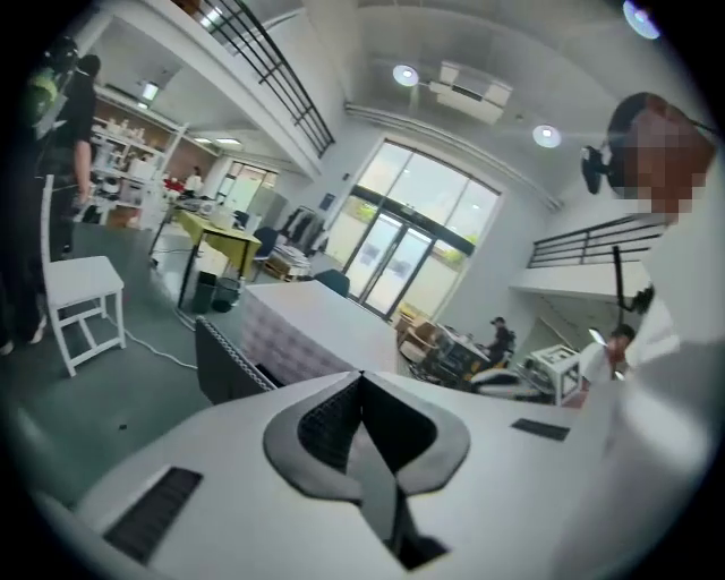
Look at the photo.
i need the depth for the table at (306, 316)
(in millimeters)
694 millimeters
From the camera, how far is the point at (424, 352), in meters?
2.766 meters
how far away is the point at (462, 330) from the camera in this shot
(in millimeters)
3471 millimeters
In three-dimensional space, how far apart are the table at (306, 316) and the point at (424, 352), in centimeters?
264.5 centimeters
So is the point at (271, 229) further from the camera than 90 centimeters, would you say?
yes
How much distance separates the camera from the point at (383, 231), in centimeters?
410.4 centimeters
